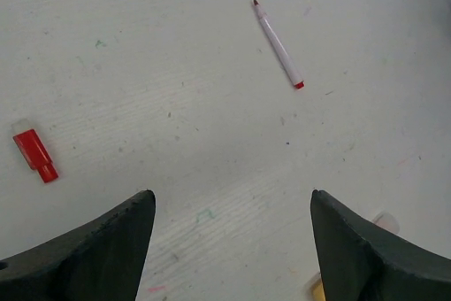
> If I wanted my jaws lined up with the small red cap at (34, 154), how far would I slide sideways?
I'd say 124mm to the left.
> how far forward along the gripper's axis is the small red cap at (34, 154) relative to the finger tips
It's 52mm.
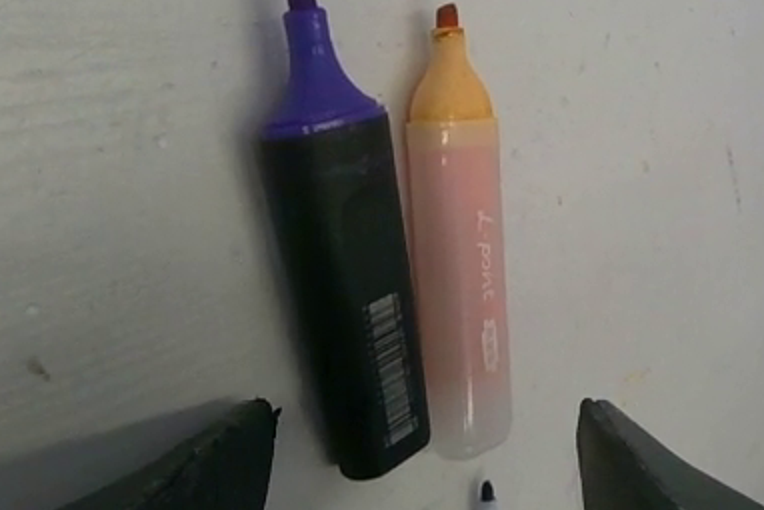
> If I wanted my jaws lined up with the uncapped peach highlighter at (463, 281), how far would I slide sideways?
I'd say 7mm to the right.
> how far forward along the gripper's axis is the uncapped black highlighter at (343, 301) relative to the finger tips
It's 17mm.
